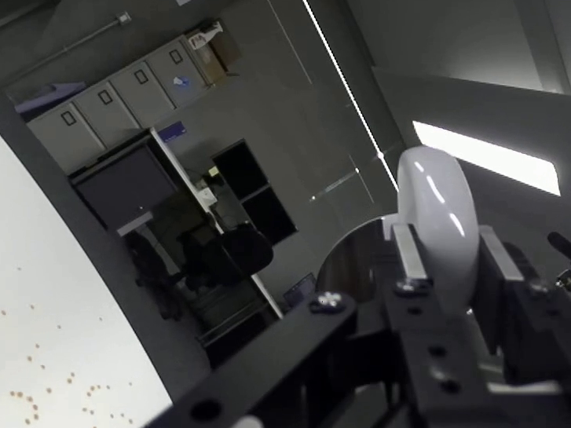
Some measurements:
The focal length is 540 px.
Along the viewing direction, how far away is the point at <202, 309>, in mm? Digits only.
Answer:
5043
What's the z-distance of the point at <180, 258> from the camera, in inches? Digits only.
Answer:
189.6
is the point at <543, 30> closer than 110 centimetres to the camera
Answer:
nope
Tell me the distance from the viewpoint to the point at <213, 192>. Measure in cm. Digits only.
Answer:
475.2
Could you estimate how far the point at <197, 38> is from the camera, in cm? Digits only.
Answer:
422.2
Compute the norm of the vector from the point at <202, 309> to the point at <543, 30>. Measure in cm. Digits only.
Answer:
365.1
